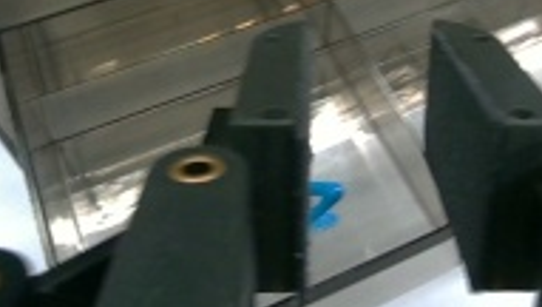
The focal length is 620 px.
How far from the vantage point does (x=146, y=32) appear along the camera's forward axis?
0.717 feet

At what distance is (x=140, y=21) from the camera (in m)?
0.221

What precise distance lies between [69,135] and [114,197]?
0.028m

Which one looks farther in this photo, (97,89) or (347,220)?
(97,89)

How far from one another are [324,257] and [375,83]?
0.062m

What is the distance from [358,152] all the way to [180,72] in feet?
0.219

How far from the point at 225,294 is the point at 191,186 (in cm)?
1.8

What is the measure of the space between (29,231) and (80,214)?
17 mm

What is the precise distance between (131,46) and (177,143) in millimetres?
42

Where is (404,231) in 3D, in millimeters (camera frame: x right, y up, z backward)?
(38, -22, -175)

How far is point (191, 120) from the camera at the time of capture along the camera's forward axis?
200 millimetres

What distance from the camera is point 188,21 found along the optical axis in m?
0.220

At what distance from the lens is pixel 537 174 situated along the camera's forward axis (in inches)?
3.16

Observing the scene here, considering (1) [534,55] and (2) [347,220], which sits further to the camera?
(1) [534,55]

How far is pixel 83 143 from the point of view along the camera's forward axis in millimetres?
197

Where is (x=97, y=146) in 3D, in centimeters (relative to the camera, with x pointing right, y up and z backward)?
(-5.3, 0.3, -19.6)

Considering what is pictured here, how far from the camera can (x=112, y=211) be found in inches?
7.28

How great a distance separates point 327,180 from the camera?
0.185m

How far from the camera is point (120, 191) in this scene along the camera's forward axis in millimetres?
188

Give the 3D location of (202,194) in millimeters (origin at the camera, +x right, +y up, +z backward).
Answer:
(-8, -5, -72)
